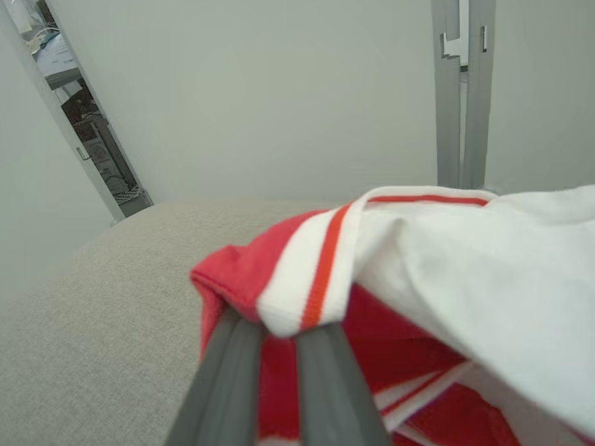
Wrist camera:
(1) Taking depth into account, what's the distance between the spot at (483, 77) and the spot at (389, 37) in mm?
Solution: About 155 millimetres
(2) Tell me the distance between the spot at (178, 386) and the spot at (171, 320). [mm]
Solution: About 70 millimetres
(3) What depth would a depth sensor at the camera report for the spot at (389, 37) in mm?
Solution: About 522 millimetres
